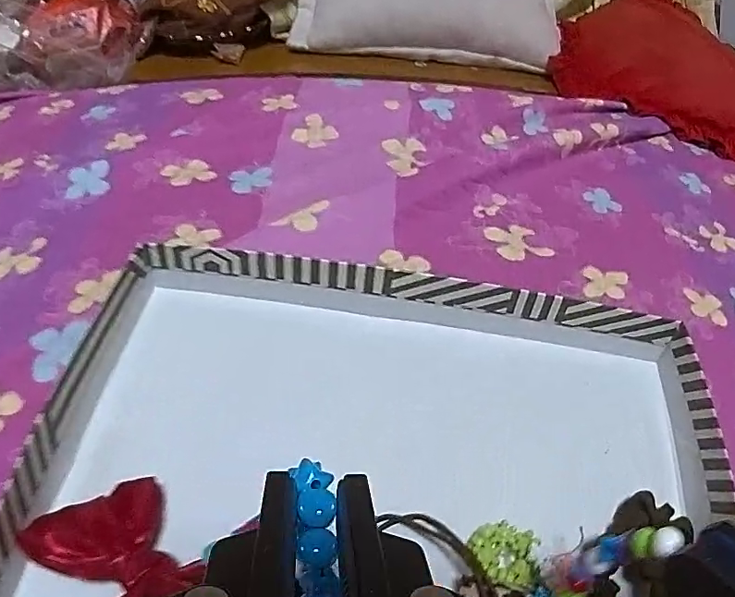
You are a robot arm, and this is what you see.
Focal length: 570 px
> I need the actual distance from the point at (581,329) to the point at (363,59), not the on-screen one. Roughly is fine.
0.57 metres
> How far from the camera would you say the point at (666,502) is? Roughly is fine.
0.24 metres
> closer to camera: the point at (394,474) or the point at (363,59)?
the point at (394,474)
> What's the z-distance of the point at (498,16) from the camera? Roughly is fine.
0.75 metres
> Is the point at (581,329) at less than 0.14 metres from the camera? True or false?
false
